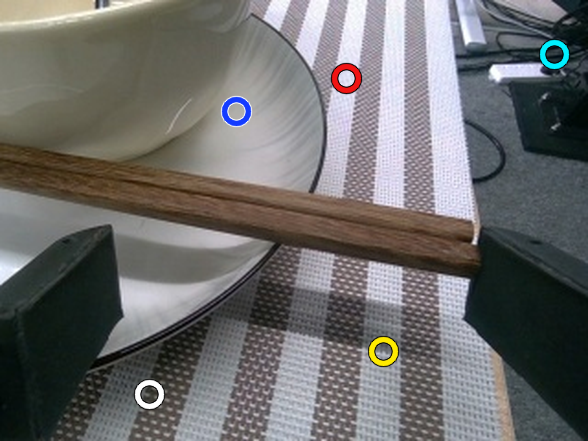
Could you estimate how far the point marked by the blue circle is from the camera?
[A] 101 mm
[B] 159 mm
[B]
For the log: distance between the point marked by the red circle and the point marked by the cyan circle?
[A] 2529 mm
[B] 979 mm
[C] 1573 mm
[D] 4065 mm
[C]
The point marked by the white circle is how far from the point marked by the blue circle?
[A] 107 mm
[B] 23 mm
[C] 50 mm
[A]
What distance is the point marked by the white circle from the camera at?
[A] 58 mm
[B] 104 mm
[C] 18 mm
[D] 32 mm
[B]
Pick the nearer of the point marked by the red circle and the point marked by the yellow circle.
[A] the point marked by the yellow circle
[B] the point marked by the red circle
[A]
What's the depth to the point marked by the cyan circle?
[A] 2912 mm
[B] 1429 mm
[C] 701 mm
[B]
